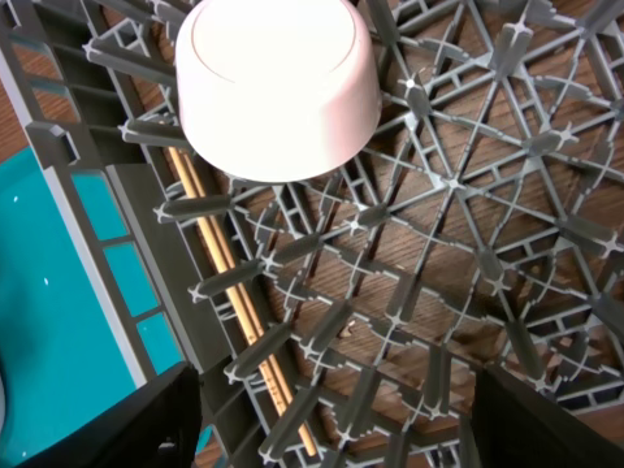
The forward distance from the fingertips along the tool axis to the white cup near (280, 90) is 12.9 centimeters.
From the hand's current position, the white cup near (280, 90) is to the left.
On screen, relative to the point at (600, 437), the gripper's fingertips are higher.
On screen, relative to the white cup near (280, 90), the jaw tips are lower.
